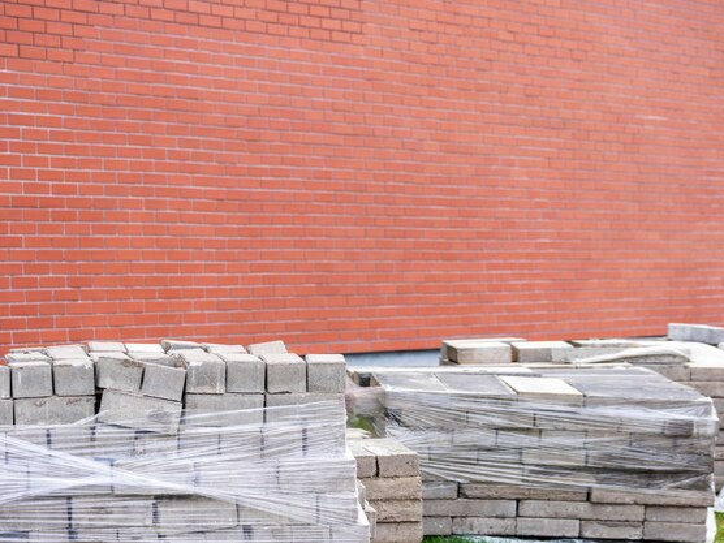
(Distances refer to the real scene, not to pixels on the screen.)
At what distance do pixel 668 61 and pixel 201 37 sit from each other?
20.3 ft

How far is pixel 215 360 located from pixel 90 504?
3.12 ft

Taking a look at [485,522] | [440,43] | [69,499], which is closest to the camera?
[69,499]

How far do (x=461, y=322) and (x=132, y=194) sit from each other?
3.88 metres

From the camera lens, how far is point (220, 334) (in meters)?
8.70

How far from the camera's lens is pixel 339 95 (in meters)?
9.18

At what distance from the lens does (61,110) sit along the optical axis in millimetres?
7835

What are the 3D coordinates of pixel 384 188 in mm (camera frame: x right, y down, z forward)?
(232, -850, 9569)

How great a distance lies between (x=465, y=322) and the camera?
10.2 meters

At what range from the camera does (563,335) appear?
11.0 meters

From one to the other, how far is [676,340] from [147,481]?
6306 millimetres

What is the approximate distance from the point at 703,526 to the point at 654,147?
6.13 metres

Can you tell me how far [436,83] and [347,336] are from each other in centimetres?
279

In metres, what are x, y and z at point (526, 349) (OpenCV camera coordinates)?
(1.38, 0.65, 7.87)

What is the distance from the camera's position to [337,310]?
933 centimetres

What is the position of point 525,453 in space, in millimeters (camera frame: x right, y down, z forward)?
(1106, 1234, 6370)

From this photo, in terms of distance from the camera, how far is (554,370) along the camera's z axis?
24.2 feet

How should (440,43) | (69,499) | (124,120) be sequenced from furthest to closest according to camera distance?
(440,43) > (124,120) > (69,499)

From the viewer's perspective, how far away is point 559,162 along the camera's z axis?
424 inches

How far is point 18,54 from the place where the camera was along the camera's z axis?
761 centimetres

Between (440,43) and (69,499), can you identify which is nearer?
(69,499)

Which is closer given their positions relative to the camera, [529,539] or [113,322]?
[529,539]

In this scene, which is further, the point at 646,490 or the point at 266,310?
the point at 266,310
